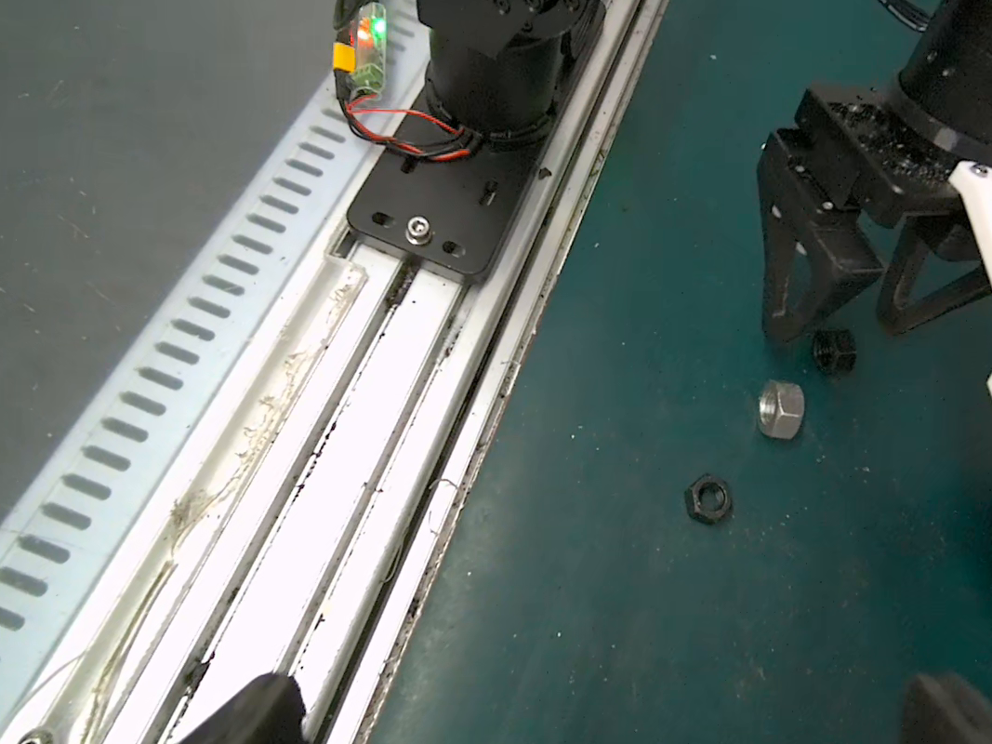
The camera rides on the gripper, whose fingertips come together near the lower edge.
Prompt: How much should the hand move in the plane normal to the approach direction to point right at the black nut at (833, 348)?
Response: right by 0.127 m, down by 0.057 m

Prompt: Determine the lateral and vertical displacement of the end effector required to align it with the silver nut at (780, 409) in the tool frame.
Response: right by 0.090 m, down by 0.068 m

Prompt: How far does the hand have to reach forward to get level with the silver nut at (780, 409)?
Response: about 0.199 m

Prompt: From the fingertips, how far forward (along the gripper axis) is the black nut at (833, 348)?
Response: about 0.239 m

